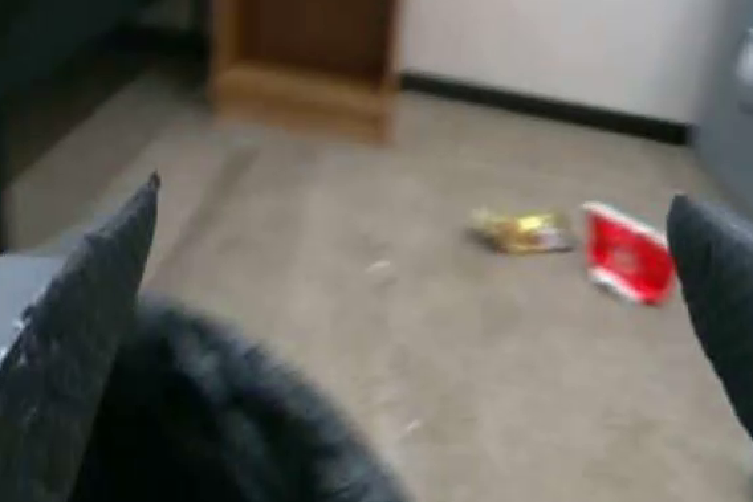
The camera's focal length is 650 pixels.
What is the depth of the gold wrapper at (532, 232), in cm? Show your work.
True size ≈ 18.7 cm
Endpoints: (473, 230), (572, 234)
Size in pixels = sqrt((572 - 473)^2 + (234 - 230)^2) = 99 px
Depth = focal length * true size / size in pixels = 650 * 18.7 / 99 = 122.8 cm
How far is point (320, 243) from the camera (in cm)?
105.7
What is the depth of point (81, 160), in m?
1.142
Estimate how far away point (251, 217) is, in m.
1.083
